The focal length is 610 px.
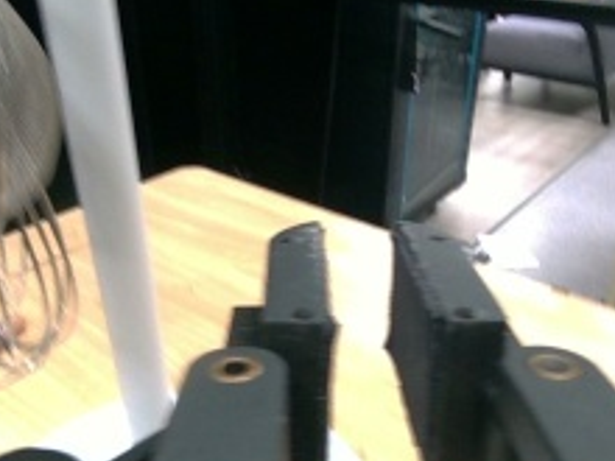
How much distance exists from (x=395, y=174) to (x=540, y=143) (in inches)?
53.08

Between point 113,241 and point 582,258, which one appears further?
point 582,258

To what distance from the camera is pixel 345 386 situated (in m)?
0.40

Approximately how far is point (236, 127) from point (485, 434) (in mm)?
1569

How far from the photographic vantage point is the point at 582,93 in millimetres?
3498

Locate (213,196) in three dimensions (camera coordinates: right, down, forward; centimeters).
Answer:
(-10.1, -3.6, 66.2)

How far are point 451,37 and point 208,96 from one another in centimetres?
63.2

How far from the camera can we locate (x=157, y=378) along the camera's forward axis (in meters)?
0.23

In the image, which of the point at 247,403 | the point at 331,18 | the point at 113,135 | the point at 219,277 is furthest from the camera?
the point at 331,18

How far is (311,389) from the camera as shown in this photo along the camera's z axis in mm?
79

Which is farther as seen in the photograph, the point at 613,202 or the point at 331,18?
the point at 613,202

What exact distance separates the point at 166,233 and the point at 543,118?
2890 mm

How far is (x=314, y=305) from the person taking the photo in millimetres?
81

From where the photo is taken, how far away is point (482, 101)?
331.8 cm

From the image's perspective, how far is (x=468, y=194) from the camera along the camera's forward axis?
7.429 ft

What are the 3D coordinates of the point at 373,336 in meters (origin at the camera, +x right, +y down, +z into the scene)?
(0.049, 0.078, 0.444)

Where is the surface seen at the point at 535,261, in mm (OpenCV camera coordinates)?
(685, 93, 1804)

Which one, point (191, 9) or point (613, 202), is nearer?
point (191, 9)

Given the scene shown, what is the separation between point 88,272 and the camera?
0.52 metres

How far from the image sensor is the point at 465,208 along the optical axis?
215.3cm

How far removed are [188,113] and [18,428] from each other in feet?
4.14

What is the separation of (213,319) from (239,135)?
1220mm

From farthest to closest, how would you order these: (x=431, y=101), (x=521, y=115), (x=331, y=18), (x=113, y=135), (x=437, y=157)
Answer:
(x=521, y=115), (x=437, y=157), (x=431, y=101), (x=331, y=18), (x=113, y=135)
